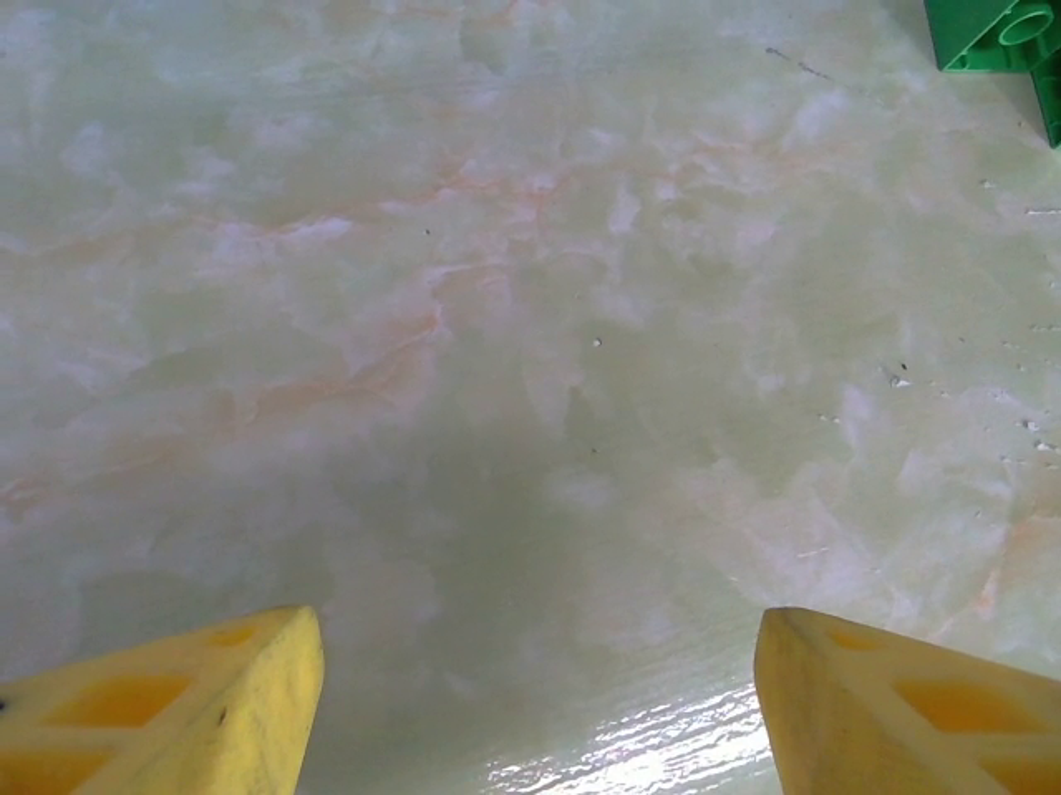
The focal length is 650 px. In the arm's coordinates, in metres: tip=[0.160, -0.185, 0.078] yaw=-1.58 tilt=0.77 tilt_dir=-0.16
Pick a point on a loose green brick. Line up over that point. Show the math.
Loose green brick: pixel (1000, 37)
Going straight down, the gripper lands at: (499, 584)
Gap right in the picture ≈ 0.148 m
Gap up in the picture ≈ 0.161 m
Picture right, in the arm's axes = (cos(yaw), sin(yaw)) = (cos(-1.58), sin(-1.58)) = (-0.009, -1.000)
Picture up, in the arm's axes = (-sin(yaw), cos(yaw)) = (1.000, -0.009)
Move = gap right · picture right + gap up · picture up = 0.148 · (-0.009, -1.000) + 0.161 · (1.000, -0.009) = (0.160, -0.149) m
New position = tip + move = (0.160, -0.185) + (0.160, -0.149) = (0.320, -0.334) m
Length of the move = √(0.160² + (-0.149)²) = 0.219 m
Lined up already (within 0.02 m)? 0.219 ≥ 0.02, so no
